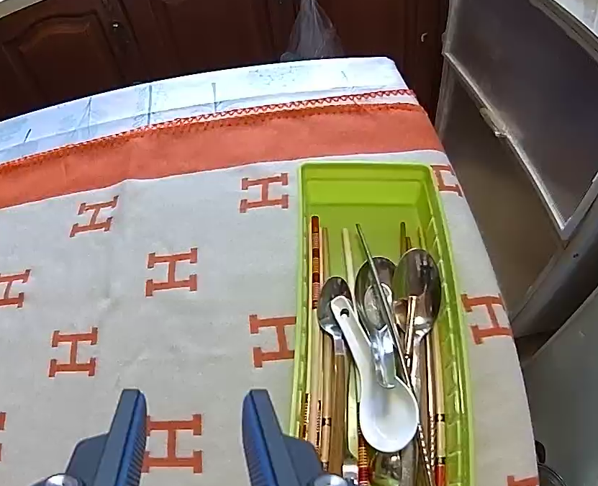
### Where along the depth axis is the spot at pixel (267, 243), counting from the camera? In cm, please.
38.4

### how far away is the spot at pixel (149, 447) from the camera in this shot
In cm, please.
27.9

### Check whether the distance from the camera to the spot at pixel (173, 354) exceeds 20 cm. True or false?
true

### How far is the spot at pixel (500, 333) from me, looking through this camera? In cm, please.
32.6

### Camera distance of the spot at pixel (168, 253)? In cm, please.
38.1

